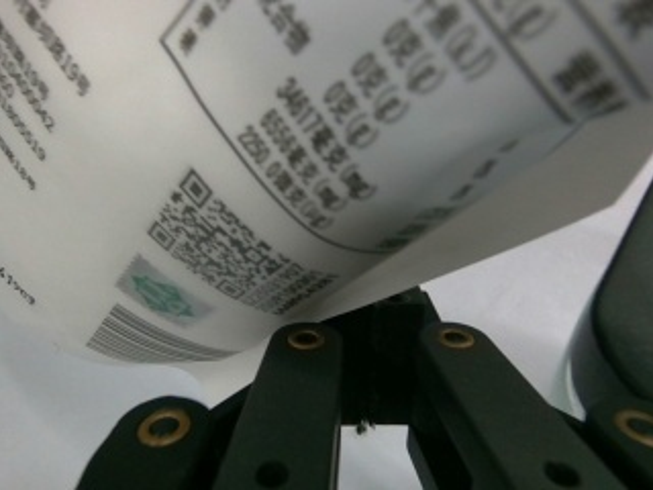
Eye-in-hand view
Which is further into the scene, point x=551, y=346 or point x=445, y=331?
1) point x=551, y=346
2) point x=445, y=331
1)

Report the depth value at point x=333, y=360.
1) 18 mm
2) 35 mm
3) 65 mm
3)

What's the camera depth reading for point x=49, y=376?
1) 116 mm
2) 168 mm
2)

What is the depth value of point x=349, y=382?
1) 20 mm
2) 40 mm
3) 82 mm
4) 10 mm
3)

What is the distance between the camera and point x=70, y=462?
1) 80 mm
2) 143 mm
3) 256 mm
2)

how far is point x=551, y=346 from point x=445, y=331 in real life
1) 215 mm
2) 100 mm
2)

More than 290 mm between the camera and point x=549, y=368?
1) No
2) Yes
1)

